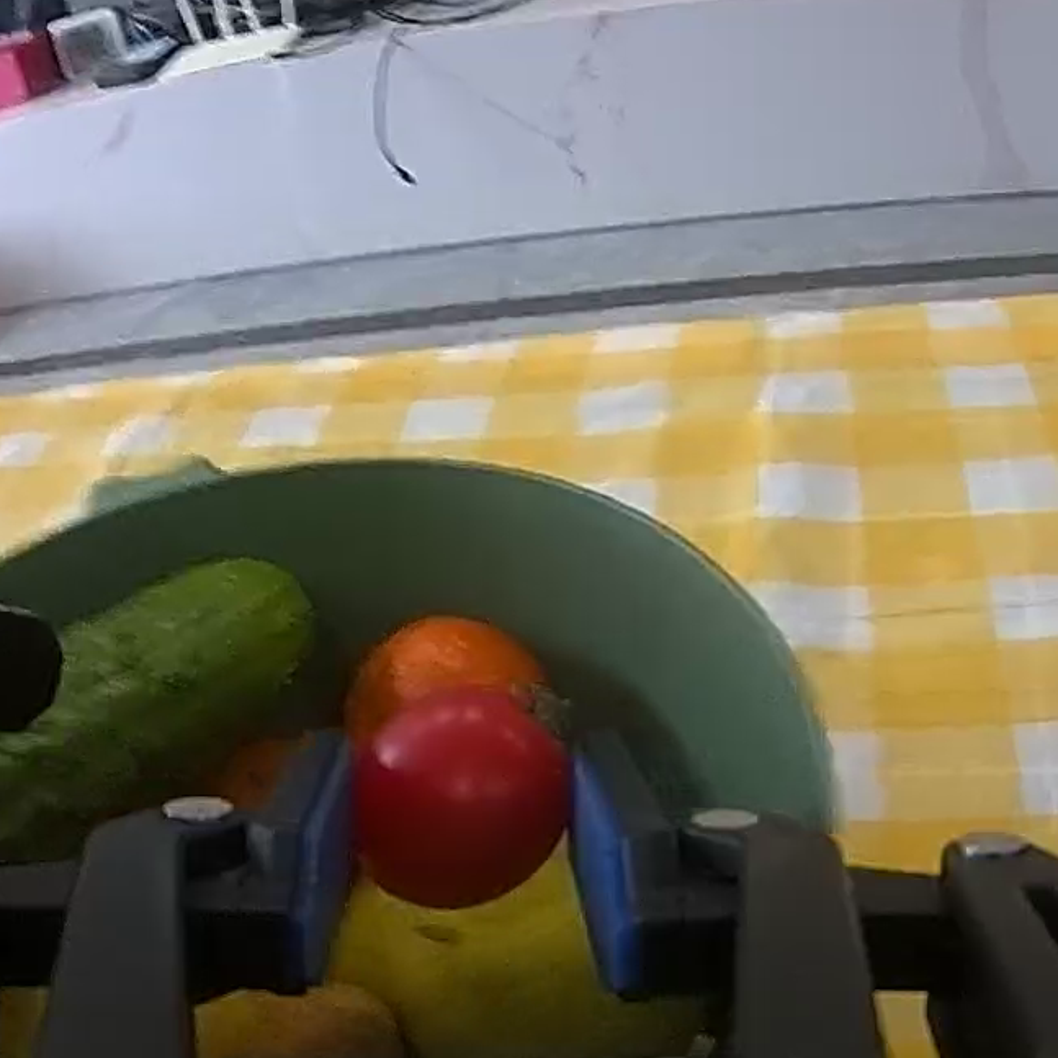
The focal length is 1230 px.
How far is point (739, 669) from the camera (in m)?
0.19
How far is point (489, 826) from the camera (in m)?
0.13
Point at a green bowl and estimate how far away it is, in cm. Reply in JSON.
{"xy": [650, 641], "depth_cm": 21.9}
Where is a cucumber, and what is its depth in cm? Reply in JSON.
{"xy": [177, 671], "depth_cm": 21.7}
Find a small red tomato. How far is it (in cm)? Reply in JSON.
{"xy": [460, 782], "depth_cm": 13.5}
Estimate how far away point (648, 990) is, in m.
0.10
